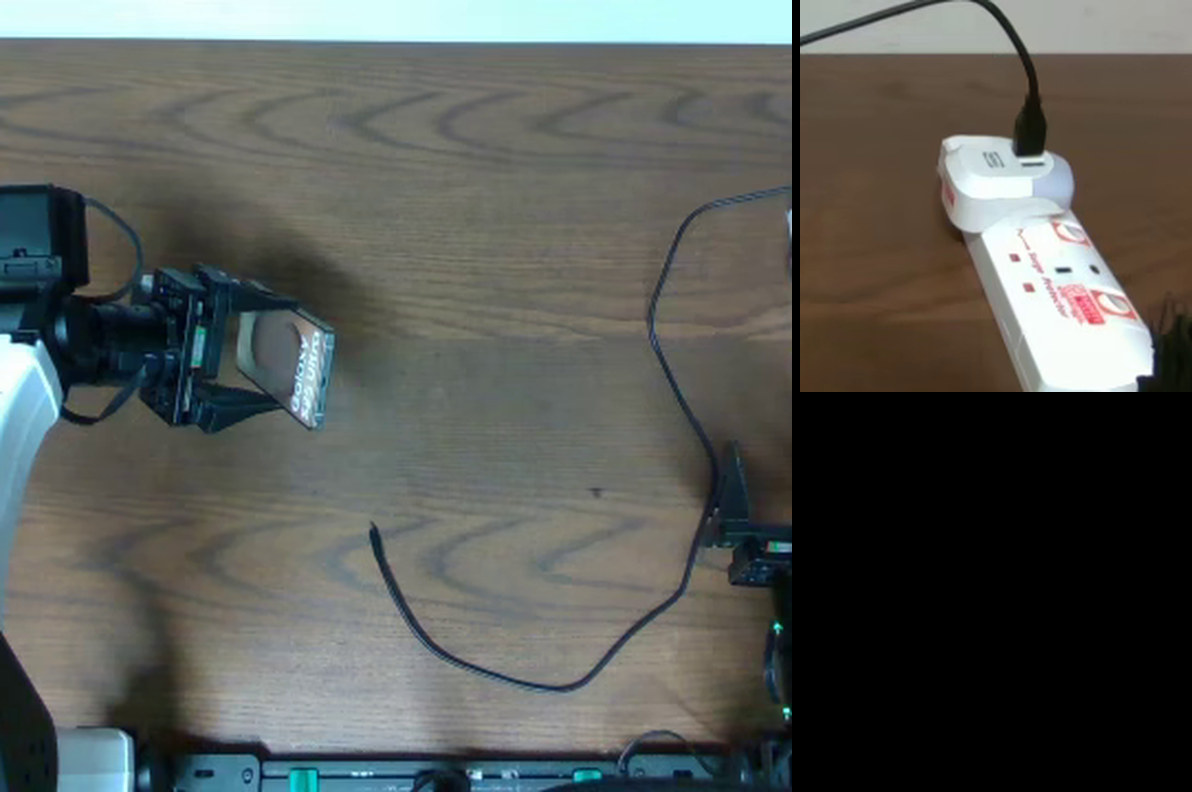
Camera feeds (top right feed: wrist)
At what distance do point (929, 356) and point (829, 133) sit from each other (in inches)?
8.73

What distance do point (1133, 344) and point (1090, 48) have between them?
0.434 metres

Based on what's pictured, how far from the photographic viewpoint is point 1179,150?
52.5 cm

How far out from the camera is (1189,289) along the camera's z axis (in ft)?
1.284

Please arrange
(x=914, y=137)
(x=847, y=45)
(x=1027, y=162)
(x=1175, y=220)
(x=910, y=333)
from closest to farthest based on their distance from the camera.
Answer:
1. (x=910, y=333)
2. (x=1027, y=162)
3. (x=1175, y=220)
4. (x=914, y=137)
5. (x=847, y=45)

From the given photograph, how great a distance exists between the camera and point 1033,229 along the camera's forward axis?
0.360 m

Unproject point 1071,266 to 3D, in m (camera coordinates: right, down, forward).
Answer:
(0.036, 0.036, 0.345)

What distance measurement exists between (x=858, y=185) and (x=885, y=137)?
68mm

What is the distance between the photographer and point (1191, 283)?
395mm

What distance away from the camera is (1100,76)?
2.062ft

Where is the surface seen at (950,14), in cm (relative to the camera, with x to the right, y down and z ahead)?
(-4.4, -17.9, 61.6)

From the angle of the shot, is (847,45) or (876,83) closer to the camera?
(876,83)

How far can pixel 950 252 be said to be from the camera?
37.8cm

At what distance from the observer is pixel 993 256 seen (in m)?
0.344

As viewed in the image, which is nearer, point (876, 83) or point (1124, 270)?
point (1124, 270)

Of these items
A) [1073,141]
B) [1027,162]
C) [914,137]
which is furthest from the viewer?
[1073,141]

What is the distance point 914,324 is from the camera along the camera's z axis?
0.326 meters

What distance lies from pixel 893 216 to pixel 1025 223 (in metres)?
0.087

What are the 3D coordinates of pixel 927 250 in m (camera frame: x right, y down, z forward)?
(-0.041, 0.032, 0.374)

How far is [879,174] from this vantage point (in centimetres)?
43.3

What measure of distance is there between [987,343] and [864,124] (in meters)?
0.229

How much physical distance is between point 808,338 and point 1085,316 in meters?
0.133

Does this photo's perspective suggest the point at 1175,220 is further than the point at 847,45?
No
